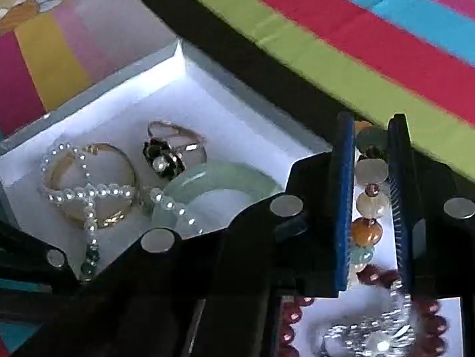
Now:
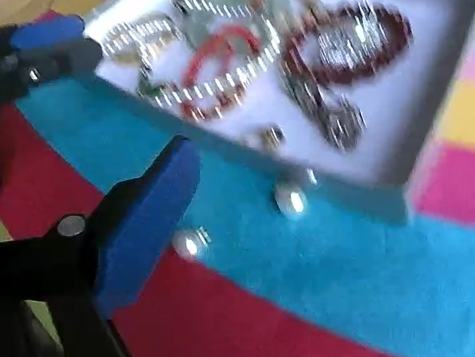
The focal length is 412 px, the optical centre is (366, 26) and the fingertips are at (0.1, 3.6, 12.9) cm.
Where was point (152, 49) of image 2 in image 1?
[101, 218]
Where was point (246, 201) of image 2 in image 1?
out of view
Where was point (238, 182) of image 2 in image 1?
out of view
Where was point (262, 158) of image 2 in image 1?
out of view
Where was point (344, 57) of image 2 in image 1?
out of view
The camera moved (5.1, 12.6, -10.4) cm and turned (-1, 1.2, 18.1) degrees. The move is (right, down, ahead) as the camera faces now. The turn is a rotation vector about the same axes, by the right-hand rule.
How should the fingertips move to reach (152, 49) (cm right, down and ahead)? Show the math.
Same point in image 1: (101, 218)
Lens distortion: too large to triangulate
Depth by eye ~ 27.9 cm
Right of the camera ~ -16.1 cm
Down from the camera ~ 1.7 cm
From the fingertips = (right, down, depth) - fingertips = (-16.1, 1.7, 27.9) - (0.1, 3.6, 12.9) = (-16.2, -1.9, 15.0) cm
If I closed now, would that point be between the fingertips? no
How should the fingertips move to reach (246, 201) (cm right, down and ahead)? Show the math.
Same point in image 1: out of view, so can't triangulate
Depth by eye ~ 18.3 cm
Right of the camera ~ -5.9 cm
Down from the camera ~ 8.6 cm
From the fingertips = (right, down, depth) - fingertips = (-5.9, 8.6, 18.3) - (0.1, 3.6, 12.9) = (-6.0, 5.0, 5.4) cm
If I closed now, would that point be between the fingertips? no
